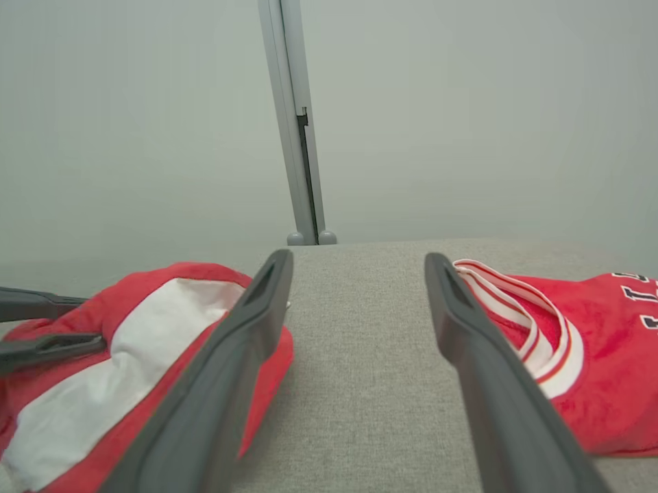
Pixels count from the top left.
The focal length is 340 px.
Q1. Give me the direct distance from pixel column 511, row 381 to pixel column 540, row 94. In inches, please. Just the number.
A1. 26.1

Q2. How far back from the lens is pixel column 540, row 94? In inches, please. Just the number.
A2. 21.7

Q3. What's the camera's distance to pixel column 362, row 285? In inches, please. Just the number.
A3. 13.8

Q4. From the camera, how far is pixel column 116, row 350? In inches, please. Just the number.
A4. 7.2

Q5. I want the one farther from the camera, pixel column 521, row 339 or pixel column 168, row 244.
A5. pixel column 168, row 244

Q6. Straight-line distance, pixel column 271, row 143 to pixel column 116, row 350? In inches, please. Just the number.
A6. 21.4

